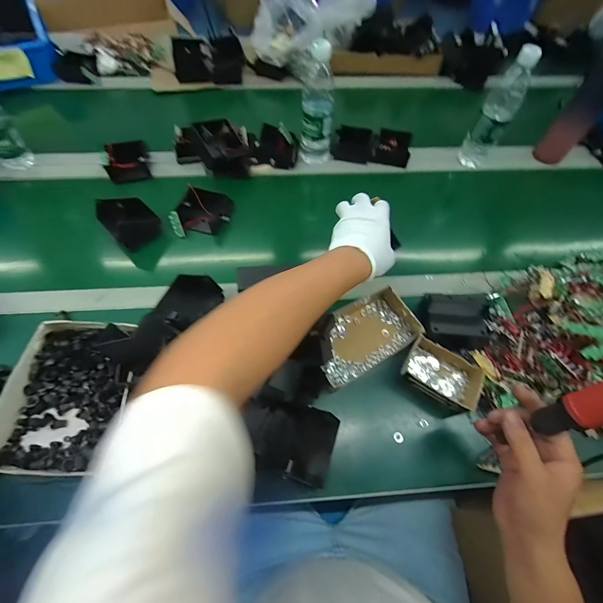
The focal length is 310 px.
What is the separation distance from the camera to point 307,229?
2.886ft

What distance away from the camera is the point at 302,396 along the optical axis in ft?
1.379

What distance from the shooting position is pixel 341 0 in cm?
81.9

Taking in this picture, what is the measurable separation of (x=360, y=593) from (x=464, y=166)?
841 millimetres

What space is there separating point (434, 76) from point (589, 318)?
2.714ft

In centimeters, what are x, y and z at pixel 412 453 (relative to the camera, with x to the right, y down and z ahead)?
(15.7, 21.5, 43.3)

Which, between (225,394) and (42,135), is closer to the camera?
(225,394)

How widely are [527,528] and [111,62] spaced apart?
1.292 meters

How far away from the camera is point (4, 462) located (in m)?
0.394

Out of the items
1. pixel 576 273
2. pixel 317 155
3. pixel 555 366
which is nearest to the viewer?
pixel 555 366

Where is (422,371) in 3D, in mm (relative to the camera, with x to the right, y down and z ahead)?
(189, 111, 483)

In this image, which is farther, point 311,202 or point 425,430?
point 311,202

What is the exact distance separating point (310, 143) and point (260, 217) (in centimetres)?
22.6

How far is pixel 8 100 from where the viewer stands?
801 millimetres

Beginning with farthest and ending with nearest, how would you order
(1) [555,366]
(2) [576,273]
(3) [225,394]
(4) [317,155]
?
(4) [317,155] → (2) [576,273] → (1) [555,366] → (3) [225,394]

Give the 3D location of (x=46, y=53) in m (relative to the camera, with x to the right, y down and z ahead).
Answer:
(-0.656, -0.638, 0.790)

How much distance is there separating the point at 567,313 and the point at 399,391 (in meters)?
0.295

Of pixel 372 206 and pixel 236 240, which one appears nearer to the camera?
pixel 372 206

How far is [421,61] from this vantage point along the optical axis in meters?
0.896

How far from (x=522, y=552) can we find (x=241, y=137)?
2.598 ft

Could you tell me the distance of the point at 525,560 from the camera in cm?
30.6

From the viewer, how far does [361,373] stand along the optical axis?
18.91 inches

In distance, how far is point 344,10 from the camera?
0.831 m
